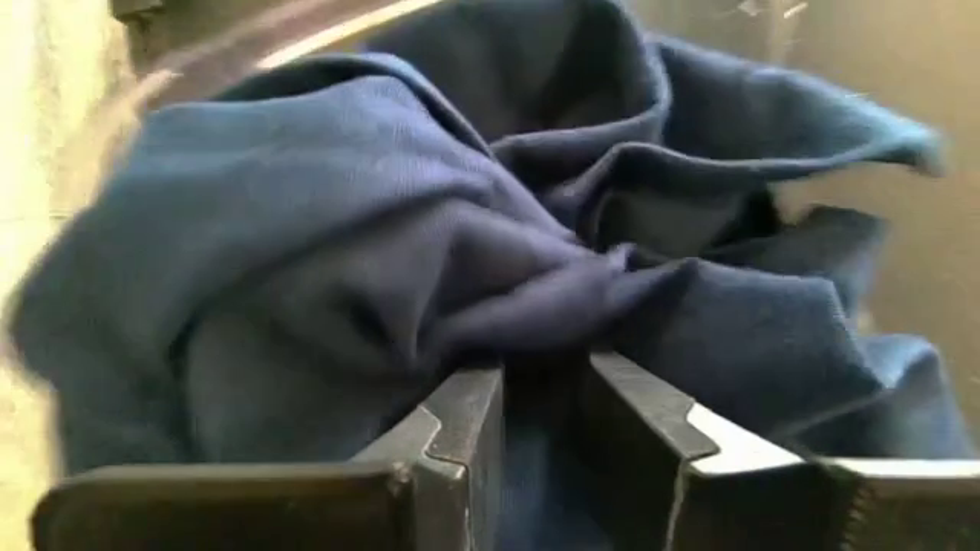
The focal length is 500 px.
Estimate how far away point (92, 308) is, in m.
0.092
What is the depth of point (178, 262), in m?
0.084
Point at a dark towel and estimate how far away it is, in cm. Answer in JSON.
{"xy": [478, 190], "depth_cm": 9.1}
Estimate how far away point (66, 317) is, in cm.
9.4
